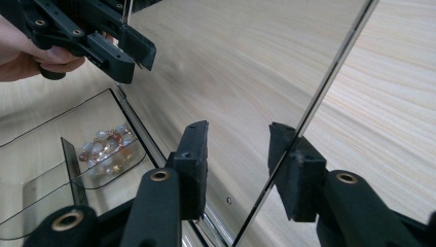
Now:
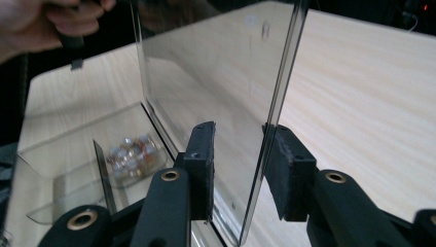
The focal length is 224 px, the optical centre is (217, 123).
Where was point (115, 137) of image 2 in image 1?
[89, 131]
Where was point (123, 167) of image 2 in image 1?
[99, 164]
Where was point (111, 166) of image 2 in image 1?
[85, 164]
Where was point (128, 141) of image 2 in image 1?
[102, 134]
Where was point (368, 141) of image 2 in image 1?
[375, 107]
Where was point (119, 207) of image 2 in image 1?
[97, 210]
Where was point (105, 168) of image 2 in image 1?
[77, 168]
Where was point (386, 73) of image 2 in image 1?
[390, 26]
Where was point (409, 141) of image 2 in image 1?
[423, 102]
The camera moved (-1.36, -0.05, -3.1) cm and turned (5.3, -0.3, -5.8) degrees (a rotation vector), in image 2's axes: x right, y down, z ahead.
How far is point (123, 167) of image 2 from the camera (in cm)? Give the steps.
In image 1: (99, 164)
Lens distortion: small
Without the rotation = (99, 164) rotated by (-5.3, 0.3, 5.8) degrees = (94, 173)
Disparity in x = 94 - 123 = -29 px
Pixels from centre = 94 - 217 = -123 px
Depth = (focal length × move right - pixels from centre × move ahead) / disparity = (224 × (-1.36) - (-123) × (-3.1)) / (-29) = (-304.64 - 381.3) / (-29) = -685.94 / (-29) = 23.7 cm
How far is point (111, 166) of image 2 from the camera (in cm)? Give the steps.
In image 1: (85, 164)
Lens distortion: small
Without the rotation = (85, 164) rotated by (-5.3, 0.3, 5.8) degrees = (80, 172)
Disparity in x = 80 - 111 = -31 px
Pixels from centre = 80 - 217 = -137 px
Depth = (focal length × move right - pixels from centre × move ahead) / disparity = (224 × (-1.36) - (-137) × (-3.1)) / (-31) = (-304.64 - 424.7) / (-31) = -729.34 / (-31) = 23.5 cm
